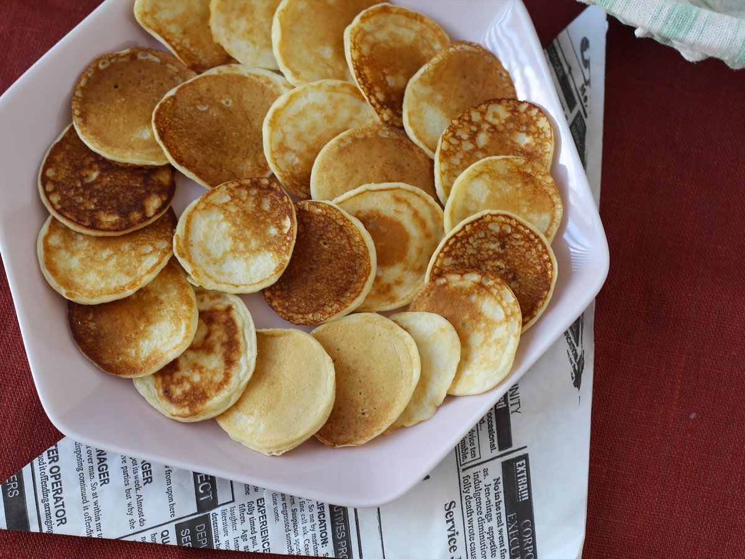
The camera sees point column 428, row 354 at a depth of 19.8 inches.
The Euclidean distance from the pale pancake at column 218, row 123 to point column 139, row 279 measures 3.6 inches.
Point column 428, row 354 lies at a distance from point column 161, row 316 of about 5.2 inches.
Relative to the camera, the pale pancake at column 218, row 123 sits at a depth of 20.7 inches.
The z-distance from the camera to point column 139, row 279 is 19.6 inches.
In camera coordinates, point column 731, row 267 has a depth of 22.3 inches.
